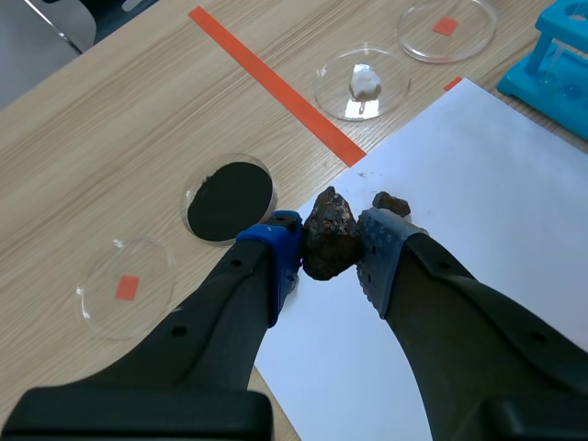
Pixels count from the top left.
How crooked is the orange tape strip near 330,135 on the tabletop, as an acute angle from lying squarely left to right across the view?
~54°
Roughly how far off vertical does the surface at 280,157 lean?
~90°
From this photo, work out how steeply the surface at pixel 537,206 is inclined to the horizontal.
~0°
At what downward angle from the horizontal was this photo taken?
~62°
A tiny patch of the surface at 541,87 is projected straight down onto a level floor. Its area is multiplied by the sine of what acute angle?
~87°
